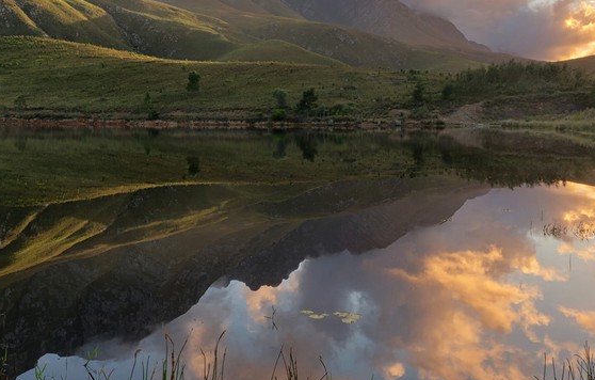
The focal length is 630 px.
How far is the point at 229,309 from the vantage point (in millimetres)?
10434

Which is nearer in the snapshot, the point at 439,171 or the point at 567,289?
the point at 567,289

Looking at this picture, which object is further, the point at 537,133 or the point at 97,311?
the point at 537,133

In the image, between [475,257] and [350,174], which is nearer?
[475,257]

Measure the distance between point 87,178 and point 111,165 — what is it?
5.52m

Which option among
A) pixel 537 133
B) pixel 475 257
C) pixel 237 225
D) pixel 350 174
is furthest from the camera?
pixel 537 133

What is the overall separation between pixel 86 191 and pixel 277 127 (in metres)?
56.6

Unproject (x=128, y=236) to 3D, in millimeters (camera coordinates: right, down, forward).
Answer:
(-4416, 1241, 16121)

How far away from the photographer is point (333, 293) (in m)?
11.5

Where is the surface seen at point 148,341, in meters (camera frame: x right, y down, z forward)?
(-2.12, 2.15, 8.70)

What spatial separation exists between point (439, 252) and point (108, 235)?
8.42 metres

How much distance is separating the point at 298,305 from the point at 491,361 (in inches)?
143

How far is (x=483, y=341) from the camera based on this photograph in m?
8.80

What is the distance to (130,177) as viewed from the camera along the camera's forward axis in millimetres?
28371

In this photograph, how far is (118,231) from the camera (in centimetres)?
1683

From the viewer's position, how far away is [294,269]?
13.4 metres

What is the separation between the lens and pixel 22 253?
13.9 m

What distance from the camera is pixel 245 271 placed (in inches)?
514

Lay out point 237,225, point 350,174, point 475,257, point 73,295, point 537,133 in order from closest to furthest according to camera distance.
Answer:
point 73,295 < point 475,257 < point 237,225 < point 350,174 < point 537,133

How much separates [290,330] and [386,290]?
291 cm

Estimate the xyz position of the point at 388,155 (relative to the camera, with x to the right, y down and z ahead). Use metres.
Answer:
(5.90, -2.15, 41.82)

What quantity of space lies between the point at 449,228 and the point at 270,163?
1914cm

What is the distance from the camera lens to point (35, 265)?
12.9 meters
